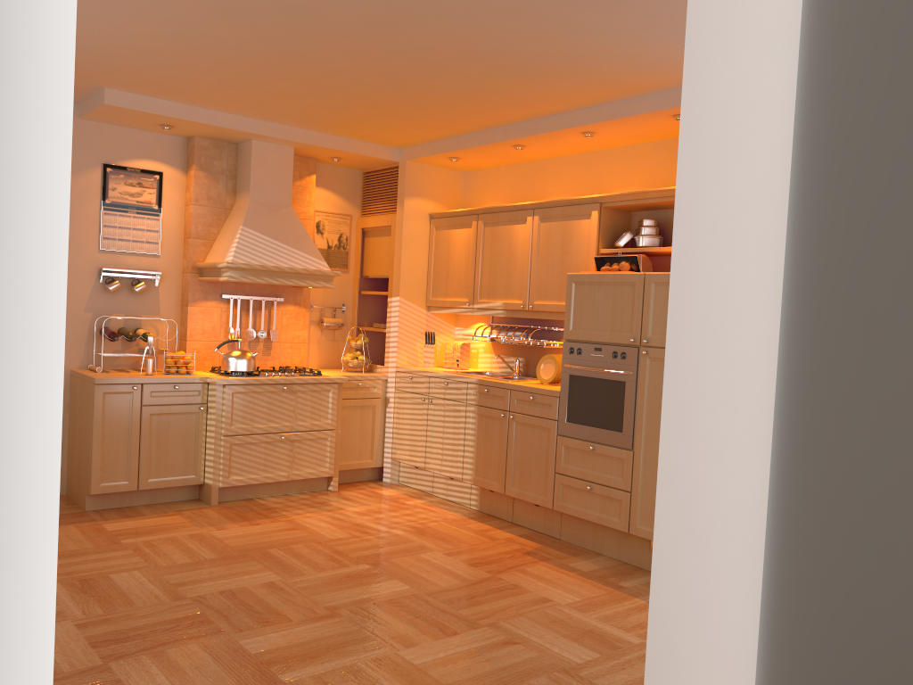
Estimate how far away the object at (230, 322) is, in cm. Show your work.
Edges: (230, 297), (231, 339)
Real size: about 32.0 cm
Apparent size = sqrt((231 - 230)^2 + (339 - 297)^2) = 42 px
Focal length: about 790 px
Distance = focal length * real size / apparent size = 790 * 32.0 / 42 = 601.9 cm
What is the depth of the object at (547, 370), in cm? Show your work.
Edges: (548, 354), (548, 383)
Real size: about 19.9 cm
Apparent size = 383 - 354 = 29 px
Distance = focal length * real size / apparent size = 790 * 19.9 / 29 = 542.1 cm
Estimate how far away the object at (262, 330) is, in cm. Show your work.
Edges: (262, 300), (262, 339)
Real size: about 30.7 cm
Apparent size = 339 - 300 = 39 px
Distance = focal length * real size / apparent size = 790 * 30.7 / 39 = 621.9 cm
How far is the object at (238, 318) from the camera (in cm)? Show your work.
Edges: (238, 297), (237, 338)
Real size: about 30.9 cm
Apparent size = sqrt((238 - 237)^2 + (338 - 297)^2) = 41 px
Distance = focal length * real size / apparent size = 790 * 30.9 / 41 = 595.4 cm
